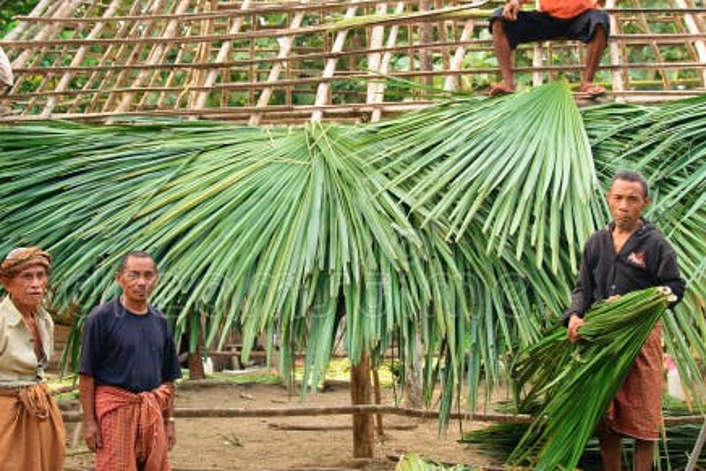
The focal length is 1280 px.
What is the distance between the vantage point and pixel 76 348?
6108mm

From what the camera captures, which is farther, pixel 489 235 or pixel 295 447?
pixel 295 447

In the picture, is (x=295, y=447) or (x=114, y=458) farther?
(x=295, y=447)

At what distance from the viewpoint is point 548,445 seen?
4398 mm

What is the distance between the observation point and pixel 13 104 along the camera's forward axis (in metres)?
7.19

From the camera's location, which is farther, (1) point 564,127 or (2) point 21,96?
(2) point 21,96

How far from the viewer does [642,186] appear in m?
4.48

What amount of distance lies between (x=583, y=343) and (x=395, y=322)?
895 mm

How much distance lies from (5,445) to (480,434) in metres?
3.41

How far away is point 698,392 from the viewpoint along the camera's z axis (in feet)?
15.2

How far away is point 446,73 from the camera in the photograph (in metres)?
6.60

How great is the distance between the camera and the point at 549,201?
5.20 meters

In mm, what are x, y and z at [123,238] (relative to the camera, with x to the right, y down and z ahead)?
(-990, 14, 5517)

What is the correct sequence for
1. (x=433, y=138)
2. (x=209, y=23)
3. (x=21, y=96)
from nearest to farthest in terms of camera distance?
(x=433, y=138), (x=21, y=96), (x=209, y=23)

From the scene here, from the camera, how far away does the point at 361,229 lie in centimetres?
521

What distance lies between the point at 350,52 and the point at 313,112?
43 cm

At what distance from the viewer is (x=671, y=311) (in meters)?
4.77

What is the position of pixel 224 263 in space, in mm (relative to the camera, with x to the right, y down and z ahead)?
(-518, 111, 5144)

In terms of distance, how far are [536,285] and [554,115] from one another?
0.85 metres

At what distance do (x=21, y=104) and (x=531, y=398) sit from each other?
12.2 ft

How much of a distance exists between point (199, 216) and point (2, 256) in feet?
3.18

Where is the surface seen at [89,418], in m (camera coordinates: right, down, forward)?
(-0.97, 0.68, 4.70)

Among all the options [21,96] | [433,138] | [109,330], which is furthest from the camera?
[21,96]
